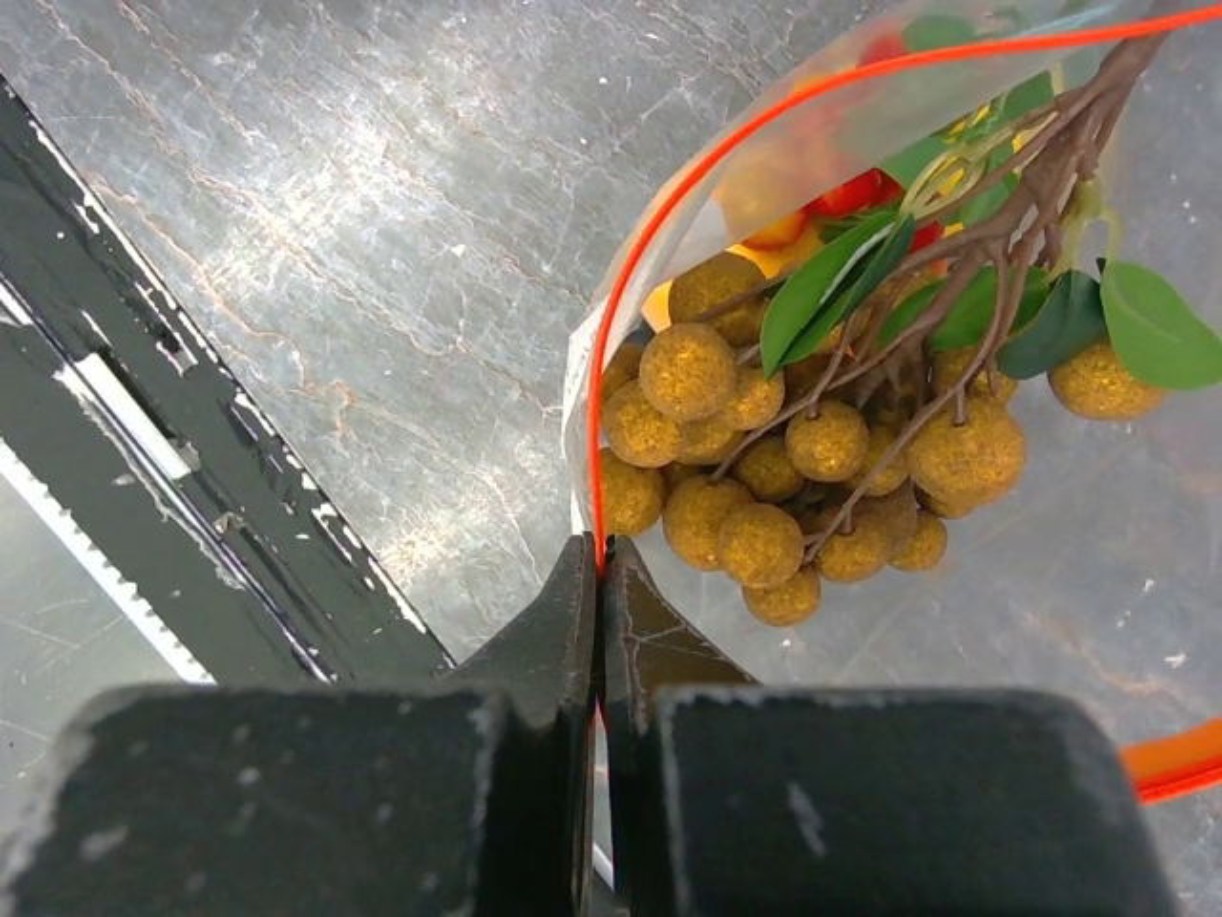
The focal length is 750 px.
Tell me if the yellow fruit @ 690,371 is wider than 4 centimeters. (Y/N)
N

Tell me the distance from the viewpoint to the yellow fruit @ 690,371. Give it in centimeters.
Roughly 16.5 centimeters

